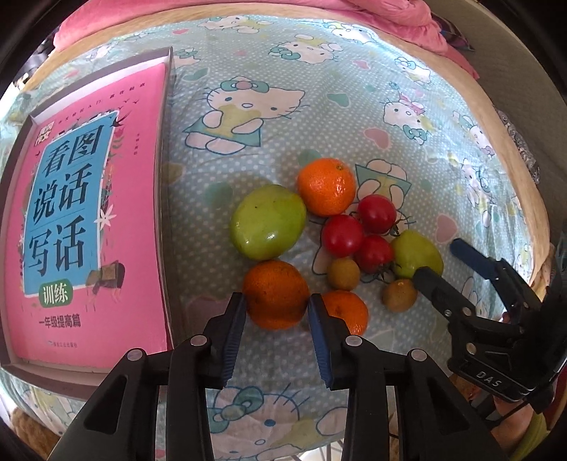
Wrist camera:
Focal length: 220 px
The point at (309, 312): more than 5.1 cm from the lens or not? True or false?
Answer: true
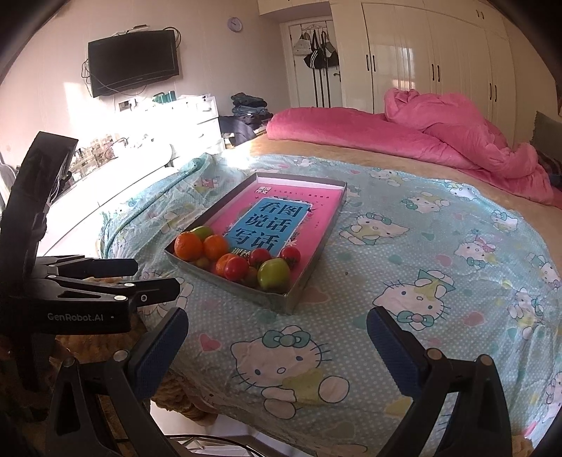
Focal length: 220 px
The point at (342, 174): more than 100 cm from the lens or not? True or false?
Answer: false
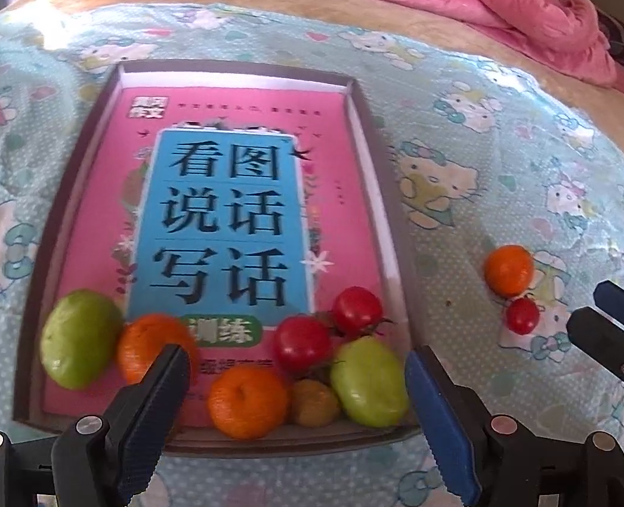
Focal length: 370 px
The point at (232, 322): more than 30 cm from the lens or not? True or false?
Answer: false
